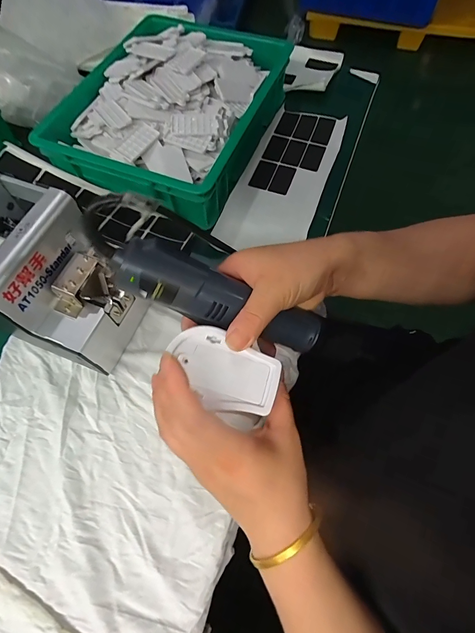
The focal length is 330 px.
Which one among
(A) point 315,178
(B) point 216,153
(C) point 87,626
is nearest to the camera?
(C) point 87,626

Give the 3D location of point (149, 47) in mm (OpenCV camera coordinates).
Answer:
(-127, -391, 480)

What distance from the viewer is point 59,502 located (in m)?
0.322

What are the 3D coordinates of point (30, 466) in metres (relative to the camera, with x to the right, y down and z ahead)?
(-0.213, 0.155, 0.339)

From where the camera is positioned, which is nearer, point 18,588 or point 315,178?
point 18,588

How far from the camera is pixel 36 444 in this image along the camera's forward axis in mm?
348

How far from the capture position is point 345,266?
0.925 ft

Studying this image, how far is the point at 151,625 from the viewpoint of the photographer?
28.2 centimetres

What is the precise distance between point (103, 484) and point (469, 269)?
1.371 ft

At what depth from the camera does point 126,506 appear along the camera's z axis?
0.323 metres

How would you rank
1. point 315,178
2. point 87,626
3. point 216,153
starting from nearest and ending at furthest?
point 87,626, point 216,153, point 315,178

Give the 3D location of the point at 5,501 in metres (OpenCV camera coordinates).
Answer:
(-0.230, 0.184, 0.326)

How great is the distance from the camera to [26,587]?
29.6 centimetres

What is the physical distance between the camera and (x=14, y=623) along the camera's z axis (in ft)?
0.925

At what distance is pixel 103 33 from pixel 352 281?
0.635 m

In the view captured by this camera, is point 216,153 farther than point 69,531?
Yes

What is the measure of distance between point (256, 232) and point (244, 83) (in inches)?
8.32

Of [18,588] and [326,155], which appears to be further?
[326,155]

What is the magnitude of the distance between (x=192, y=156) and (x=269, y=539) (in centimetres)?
43.0

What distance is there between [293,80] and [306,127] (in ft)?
0.378

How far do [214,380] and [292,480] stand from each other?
0.296 feet

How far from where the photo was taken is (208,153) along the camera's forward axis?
44.2cm

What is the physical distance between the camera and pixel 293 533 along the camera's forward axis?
223mm
